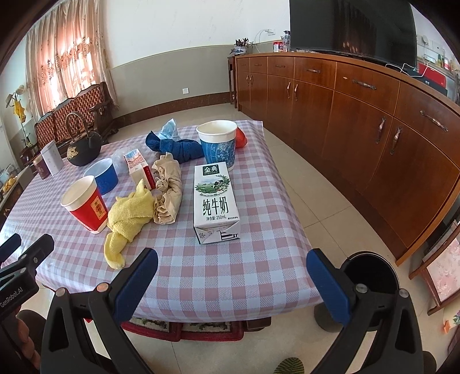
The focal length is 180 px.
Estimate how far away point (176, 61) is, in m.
1.85
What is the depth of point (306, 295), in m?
0.17
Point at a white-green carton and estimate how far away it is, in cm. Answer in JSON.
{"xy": [216, 216], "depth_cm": 20.1}
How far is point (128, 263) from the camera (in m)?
0.20
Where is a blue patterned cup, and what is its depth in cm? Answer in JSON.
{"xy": [218, 135], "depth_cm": 26.7}
